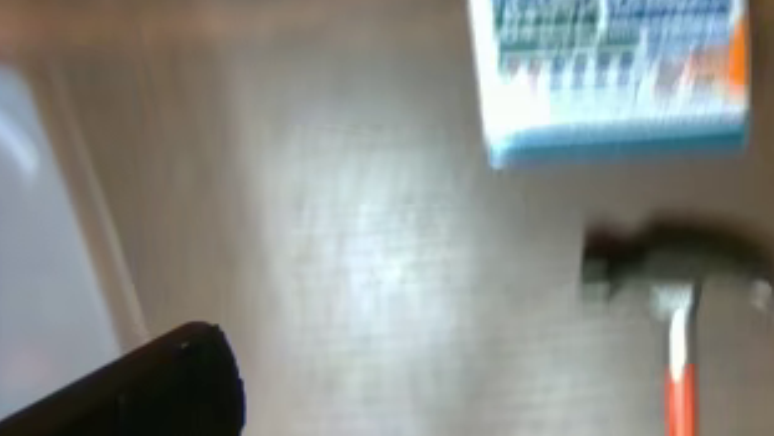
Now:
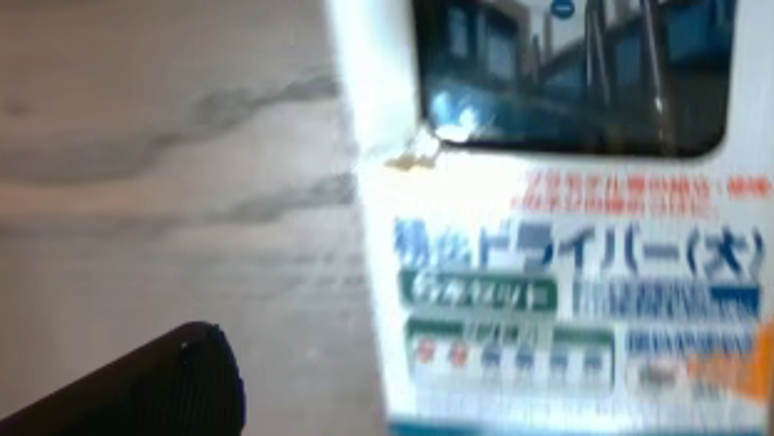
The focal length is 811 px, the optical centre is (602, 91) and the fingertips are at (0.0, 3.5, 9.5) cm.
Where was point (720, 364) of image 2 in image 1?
[711, 54]
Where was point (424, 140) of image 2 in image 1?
out of view
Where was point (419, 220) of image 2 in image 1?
out of view
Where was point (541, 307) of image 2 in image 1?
[588, 20]
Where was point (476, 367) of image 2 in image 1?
[547, 77]
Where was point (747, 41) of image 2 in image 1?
out of view
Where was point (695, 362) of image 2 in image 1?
[694, 54]
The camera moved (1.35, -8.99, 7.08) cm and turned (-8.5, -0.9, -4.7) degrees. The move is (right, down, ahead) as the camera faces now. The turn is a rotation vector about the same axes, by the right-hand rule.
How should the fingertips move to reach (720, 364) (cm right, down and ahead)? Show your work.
Same point in image 1: (711, 54)
Lens distortion: small
Corrected for the turn = (711, 54) rotated by (8.5, 0.9, 4.7) degrees = (734, -59)
Shift in y = -59 - 364 = -423 px
Pixels from centre = -59 - 91 = -150 px
Depth = (focal length · move down - pixels from centre · move ahead) / shift = (811 · (-8.99) - (-150) · 7.08) / (-423) = (-7290.89 - (-1062)) / (-423) = -6228.89 / (-423) = 14.7 cm
Right of the camera = (x - centre x) · depth / focal length = (720 - 602) · 14.7 / 811 = 2.1 cm
Down from the camera = (y - centre y) · depth / focal length = (364 - 91) · 14.7 / 811 = 4.9 cm
From the fingertips = (right, down, depth) - fingertips = (2.1, 4.9, 14.7) - (0.0, 3.5, 9.5) = (2.1, 1.4, 5.2) cm
Is that point where the fingertips would close? no
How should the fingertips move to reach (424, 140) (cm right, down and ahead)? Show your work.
Same point in image 1: out of view, so can't triangulate
Depth by eye ≈ 13.2 cm
Right of the camera = (x - centre x) · depth / focal length = (424 - 602) · 13.2 / 811 = -2.9 cm
Down from the camera = (y - centre y) · depth / focal length = (140 - 91) · 13.2 / 811 = 0.8 cm
From the fingertips = (right, down, depth) - fingertips = (-2.9, 0.8, 13.2) - (0.0, 3.5, 9.5) = (-2.9, -2.7, 3.7) cm
Is that point where the fingertips would close? no
